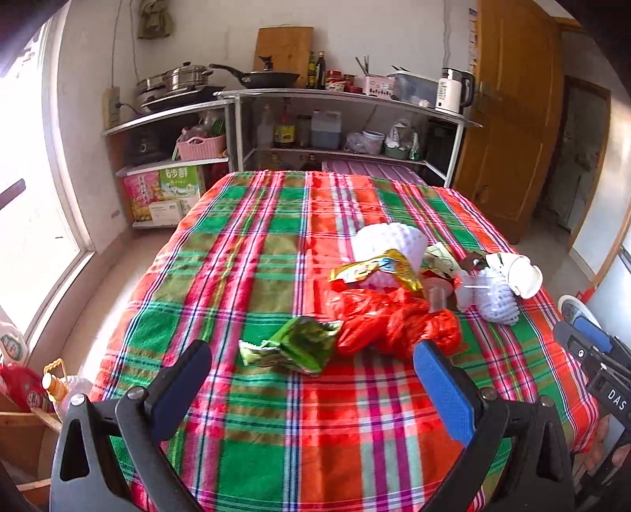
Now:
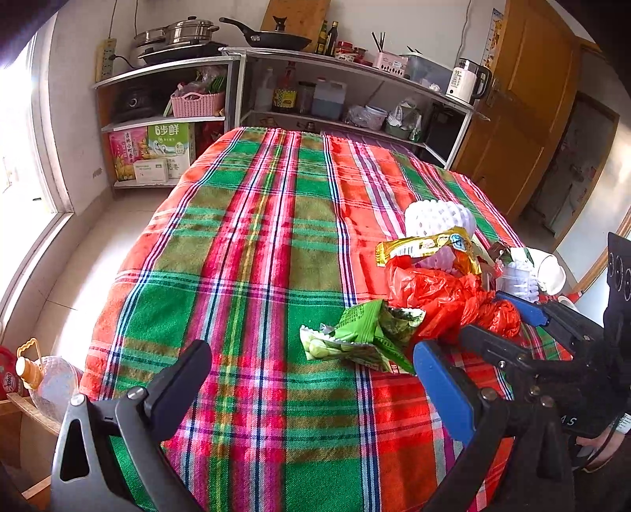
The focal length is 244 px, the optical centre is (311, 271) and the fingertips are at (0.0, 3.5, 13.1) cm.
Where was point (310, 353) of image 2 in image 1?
[246, 359]
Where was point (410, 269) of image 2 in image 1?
[344, 291]
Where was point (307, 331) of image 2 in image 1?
[242, 343]
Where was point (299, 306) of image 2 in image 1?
[253, 325]
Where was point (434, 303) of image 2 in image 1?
[360, 318]
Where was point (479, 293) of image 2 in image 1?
[408, 305]
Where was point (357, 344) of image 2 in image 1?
[271, 349]
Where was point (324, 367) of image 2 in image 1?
[263, 371]
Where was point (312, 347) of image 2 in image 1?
[246, 355]
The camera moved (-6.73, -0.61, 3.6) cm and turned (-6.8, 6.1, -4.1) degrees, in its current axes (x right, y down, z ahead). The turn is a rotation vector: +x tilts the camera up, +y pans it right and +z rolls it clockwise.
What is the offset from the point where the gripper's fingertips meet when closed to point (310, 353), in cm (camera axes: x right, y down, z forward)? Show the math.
Same point in image 1: (246, 359)
Lens distortion: too large to triangulate
Depth ~ 12.5 cm
Right of the camera ~ -0.1 cm
Down from the camera ~ 4.4 cm
Offset = (right, down, depth) - fingertips = (-0.1, 4.4, 12.5) - (0.0, 3.5, 13.1) = (-0.1, 0.9, -0.6) cm
Between the fingers? yes
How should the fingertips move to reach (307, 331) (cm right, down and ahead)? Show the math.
Same point in image 1: (242, 343)
Lens distortion: small
With the camera's turn undone = (242, 343) rotated by (6.8, -6.1, 4.1) degrees = (211, 308)
Disparity in x = 211 - 307 = -96 px
Pixels from centre = 211 - 311 = -100 px
Depth = (focal length * move right - pixels from centre * move ahead) / disparity = (244 * (-6.73) - (-100) * 3.6) / (-96) = (-1642.12 - (-360)) / (-96) = -1282.12 / (-96) = 13.4 cm
Right of the camera ~ -0.3 cm
Down from the camera ~ 3.4 cm
Offset = (right, down, depth) - fingertips = (-0.3, 3.4, 13.4) - (0.0, 3.5, 13.1) = (-0.3, -0.1, 0.3) cm
Between the fingers? yes
